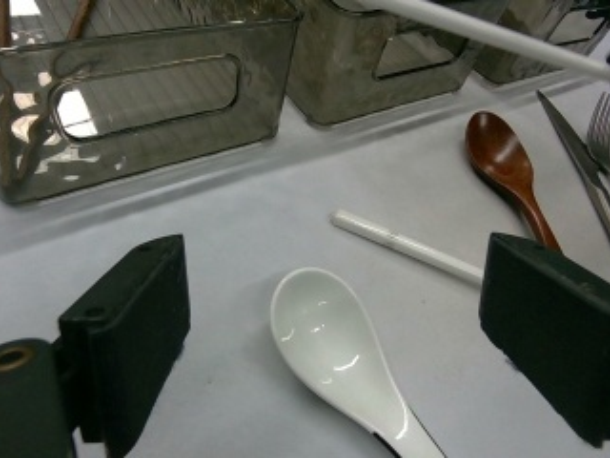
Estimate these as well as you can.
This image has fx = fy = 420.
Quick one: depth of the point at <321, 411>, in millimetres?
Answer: I'd estimate 162 millimetres.
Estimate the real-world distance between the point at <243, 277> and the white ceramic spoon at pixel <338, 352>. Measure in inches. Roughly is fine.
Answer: That's roughly 2 inches.
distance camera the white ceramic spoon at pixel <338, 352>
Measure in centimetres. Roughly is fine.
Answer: It's roughly 17 centimetres from the lens.
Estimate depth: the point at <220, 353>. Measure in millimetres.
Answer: 168 millimetres or so.
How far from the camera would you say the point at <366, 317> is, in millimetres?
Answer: Maybe 177 millimetres.
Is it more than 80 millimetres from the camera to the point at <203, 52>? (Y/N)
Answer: Y
